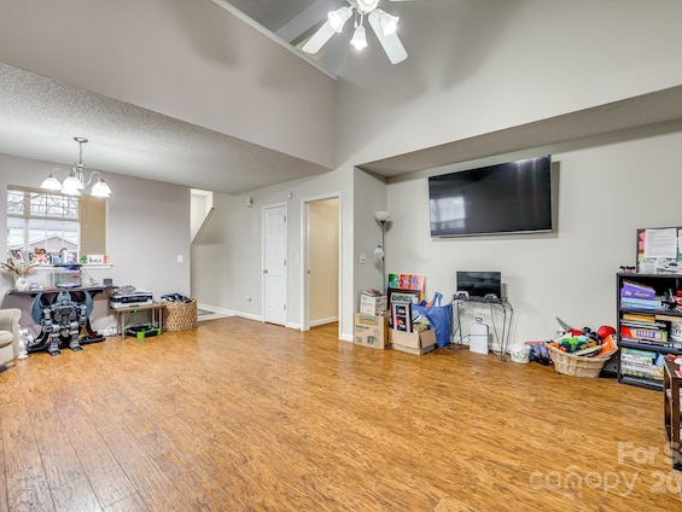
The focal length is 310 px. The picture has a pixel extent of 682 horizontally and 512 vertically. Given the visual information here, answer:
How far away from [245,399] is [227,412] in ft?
0.76

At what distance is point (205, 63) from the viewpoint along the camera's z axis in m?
3.31

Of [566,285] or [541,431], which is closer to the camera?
[541,431]

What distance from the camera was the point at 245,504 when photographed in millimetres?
1563

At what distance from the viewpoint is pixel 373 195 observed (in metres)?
4.82

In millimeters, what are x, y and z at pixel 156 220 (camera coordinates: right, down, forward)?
(-3141, -611, 5547)

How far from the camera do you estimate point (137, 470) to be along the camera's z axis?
1837mm

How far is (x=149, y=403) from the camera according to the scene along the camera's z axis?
265 centimetres

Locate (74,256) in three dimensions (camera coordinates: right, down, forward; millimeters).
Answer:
(-3809, 8, 4710)

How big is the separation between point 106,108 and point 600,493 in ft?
14.7

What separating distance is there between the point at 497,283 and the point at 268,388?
9.37ft

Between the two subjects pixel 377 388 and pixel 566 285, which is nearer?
pixel 377 388

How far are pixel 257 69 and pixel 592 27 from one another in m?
3.39

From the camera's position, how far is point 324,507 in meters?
1.52

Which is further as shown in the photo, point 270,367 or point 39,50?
point 270,367

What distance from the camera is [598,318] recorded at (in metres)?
3.25

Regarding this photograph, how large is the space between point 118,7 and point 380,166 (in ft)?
10.2

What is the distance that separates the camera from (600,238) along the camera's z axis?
10.6 ft

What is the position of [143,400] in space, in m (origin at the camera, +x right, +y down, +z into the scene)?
(-1.65, 1.21, 2.72)

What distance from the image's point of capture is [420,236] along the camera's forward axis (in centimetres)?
464

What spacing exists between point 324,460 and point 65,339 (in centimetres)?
441

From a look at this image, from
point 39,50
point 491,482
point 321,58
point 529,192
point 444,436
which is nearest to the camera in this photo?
point 491,482

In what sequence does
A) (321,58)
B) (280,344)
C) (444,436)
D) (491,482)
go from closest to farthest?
(491,482), (444,436), (280,344), (321,58)
